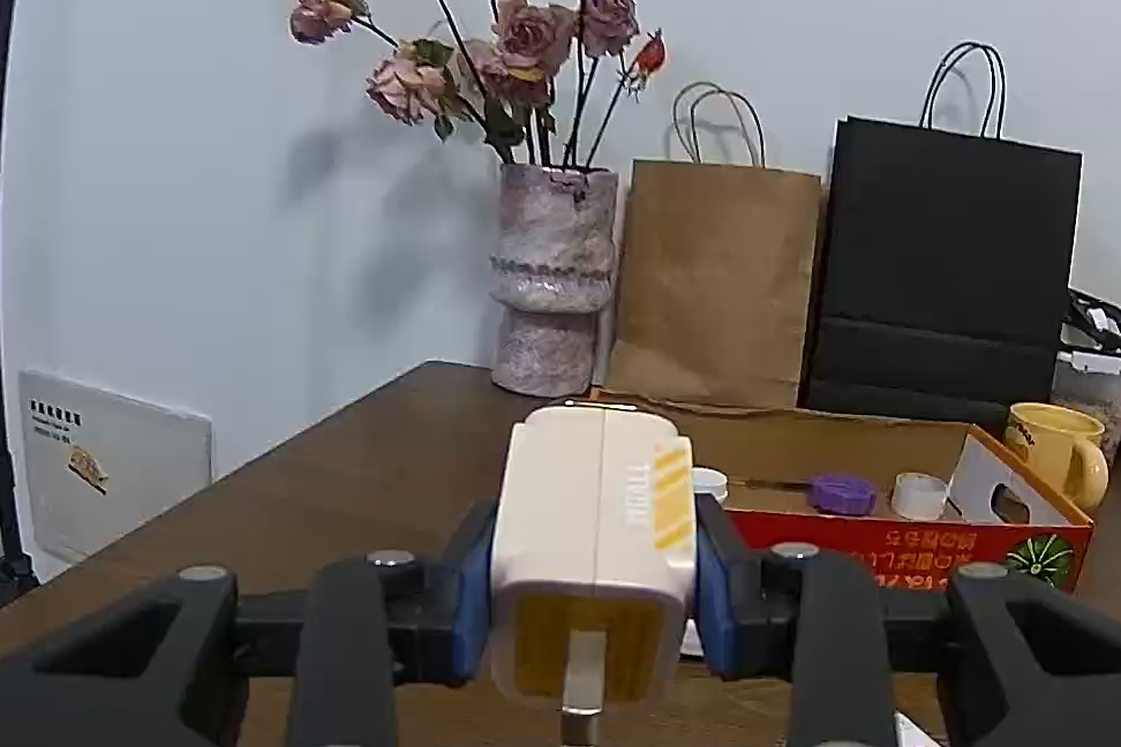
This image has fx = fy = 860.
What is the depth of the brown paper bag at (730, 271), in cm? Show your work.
Real span ≈ 20.5 cm
Edges: (621, 259), (810, 280)
Apparent span = sqrt((810 - 621)^2 + (280 - 259)^2) = 190 px
Distance from the camera = focal length * real span / apparent span = 860 * 20.5 / 190 = 92.8 cm
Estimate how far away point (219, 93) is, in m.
1.05
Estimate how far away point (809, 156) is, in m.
0.92
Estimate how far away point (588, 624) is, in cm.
12.4
